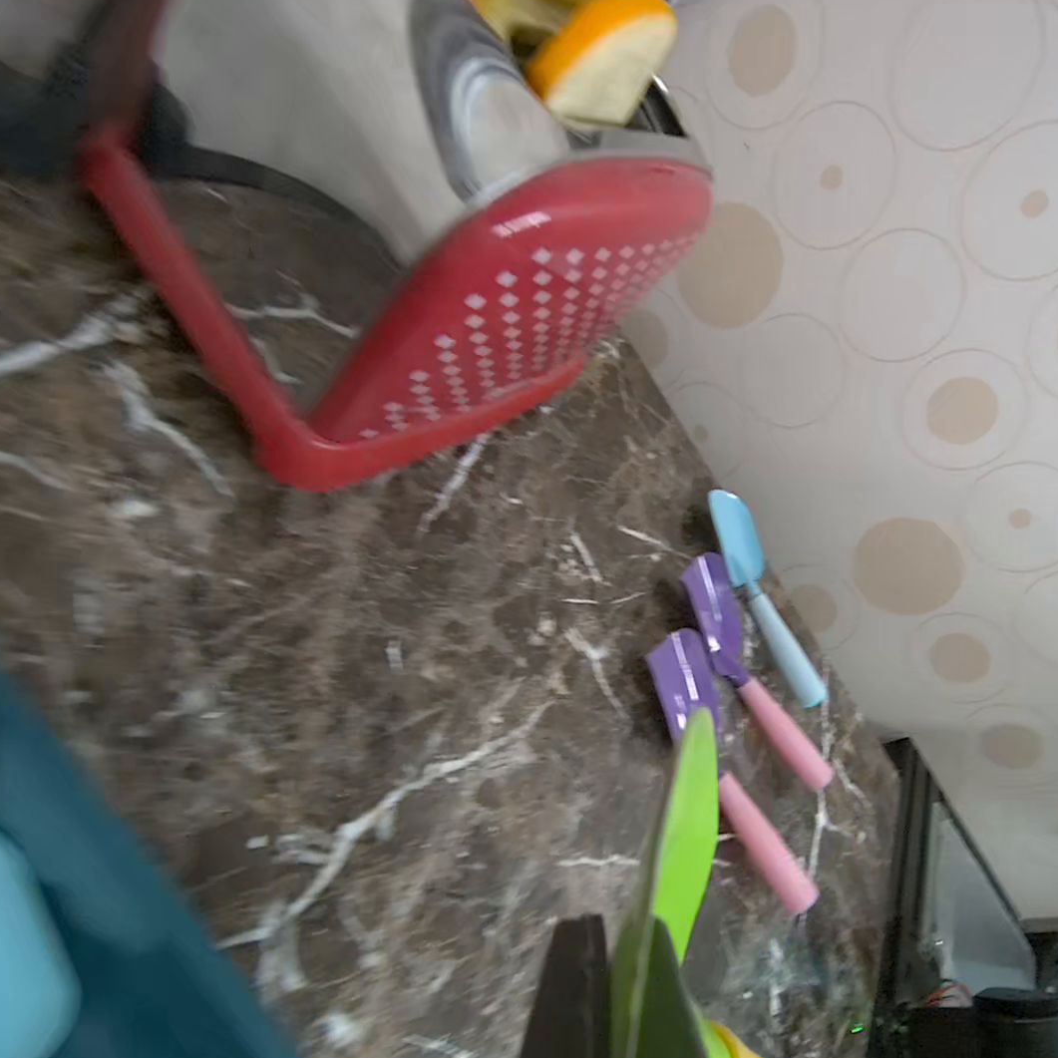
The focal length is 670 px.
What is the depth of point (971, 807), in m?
0.786
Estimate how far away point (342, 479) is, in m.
0.340
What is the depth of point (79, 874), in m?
0.188
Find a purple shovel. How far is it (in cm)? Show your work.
Location: (705, 580)
Edge pixels: (692, 563), (807, 785)
Size in the image = √((807 - 692)² + (785 - 563)²) = 250 px
Actual size ≈ 19.6 cm
Depth = focal length × actual size / size in the image = 670 × 19.6 / 250 = 52.5 cm
